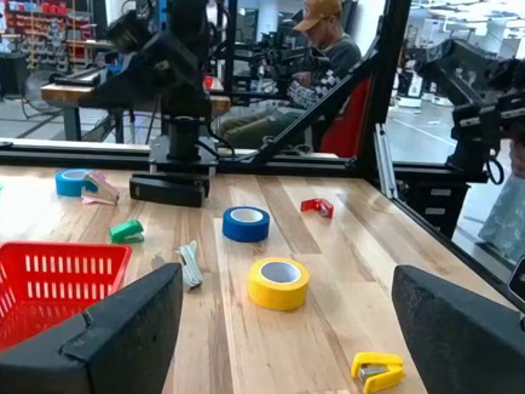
Set the gripper width for the blue tape roll at pixel [246, 220]: how wide is it?
(a) 3.3 centimeters
(b) 1.7 centimeters
(c) 6.2 centimeters
(d) 0.9 centimeters
c
what depth is the blue tape roll at pixel [246, 220] at
(a) 52.3 centimeters
(b) 20.4 centimeters
(c) 32.6 centimeters
(d) 12.7 centimeters
a
